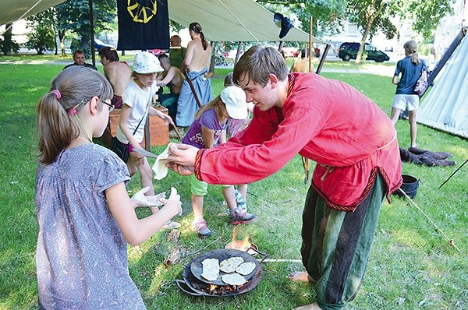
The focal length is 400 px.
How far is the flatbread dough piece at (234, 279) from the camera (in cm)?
277.9
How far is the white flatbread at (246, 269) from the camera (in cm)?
289.5
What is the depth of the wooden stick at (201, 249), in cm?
340.4
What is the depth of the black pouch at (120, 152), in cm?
387.3
